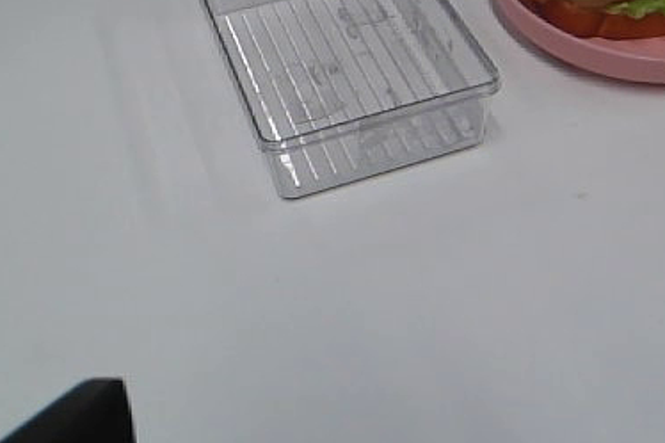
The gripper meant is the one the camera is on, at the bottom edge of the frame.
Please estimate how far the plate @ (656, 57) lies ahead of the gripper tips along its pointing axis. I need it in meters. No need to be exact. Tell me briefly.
About 0.40 m, forward only.
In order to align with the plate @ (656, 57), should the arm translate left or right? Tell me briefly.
Right for the plate @ (656, 57).
